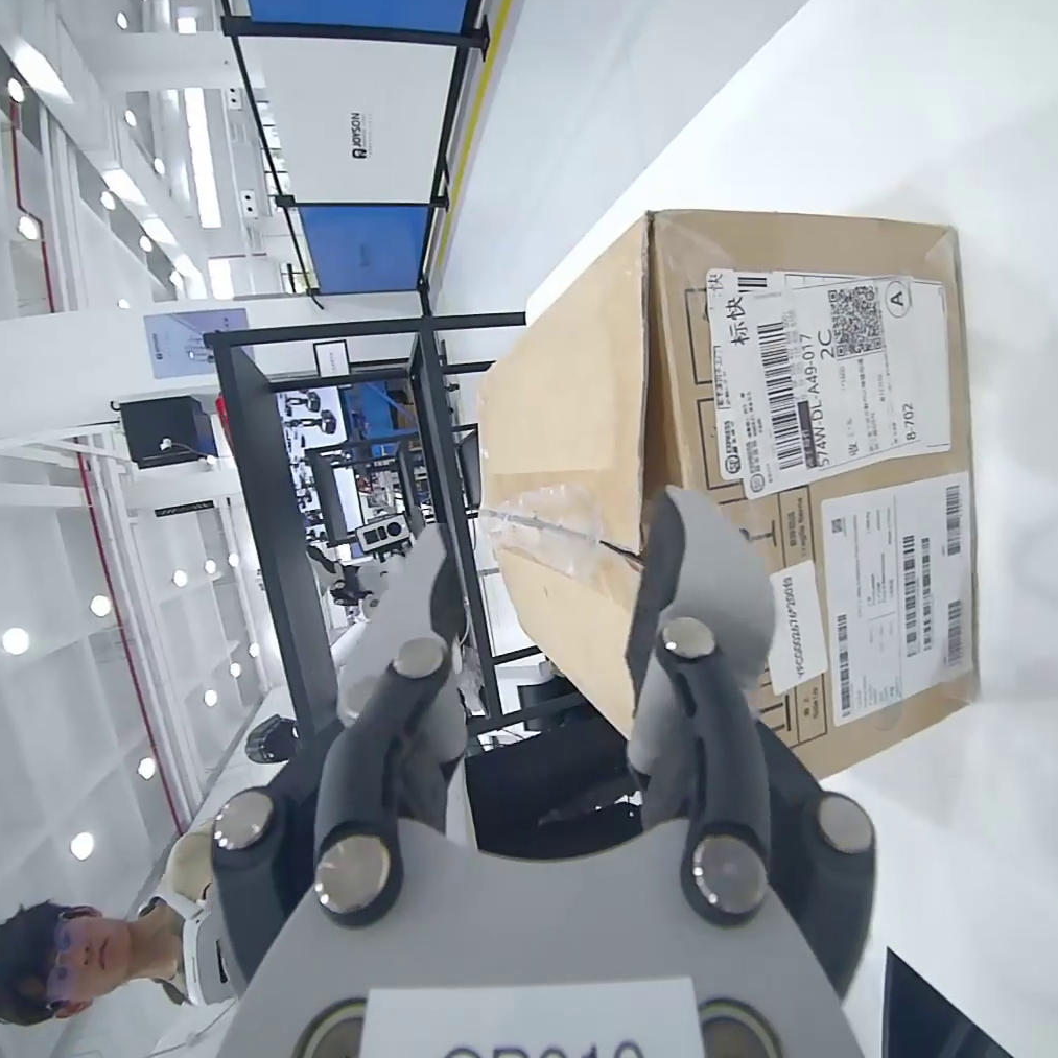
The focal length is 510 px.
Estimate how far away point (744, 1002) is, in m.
0.047
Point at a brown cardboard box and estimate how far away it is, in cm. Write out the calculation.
Position in the image: (596, 413)
Endpoints: (583, 274), (821, 517)
Apparent size = √((821 − 583)² + (517 − 274)²) = 340 px
True size ≈ 14.4 cm
Depth = focal length × true size / apparent size = 510 × 14.4 / 340 = 21.6 cm
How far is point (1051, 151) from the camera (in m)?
0.177
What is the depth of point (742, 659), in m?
0.089
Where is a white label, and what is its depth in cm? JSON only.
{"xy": [898, 546], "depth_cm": 22.0}
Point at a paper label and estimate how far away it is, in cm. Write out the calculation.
Position in the image: (796, 657)
Endpoints: (797, 565), (797, 684)
Apparent size = 684 − 565 = 119 px
True size ≈ 5.0 cm
Depth = focal length × true size / apparent size = 510 × 5.0 / 119 = 21.4 cm
